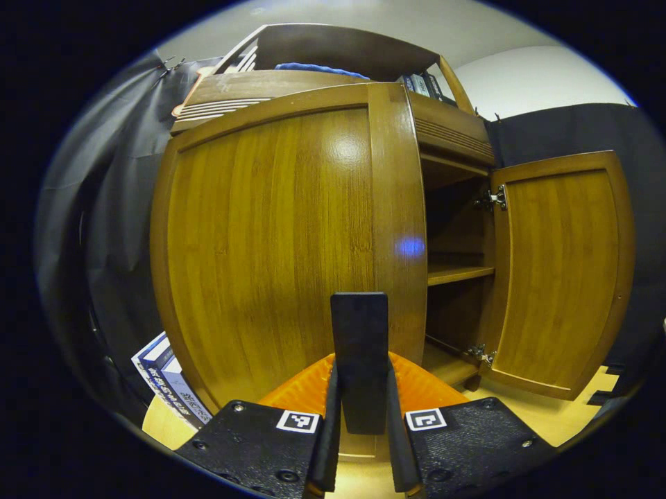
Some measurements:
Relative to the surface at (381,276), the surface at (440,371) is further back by 10.4 in.
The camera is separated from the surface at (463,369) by 15.3 in.
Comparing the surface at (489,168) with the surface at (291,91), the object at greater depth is the surface at (489,168).
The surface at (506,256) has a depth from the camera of 12.4 in.
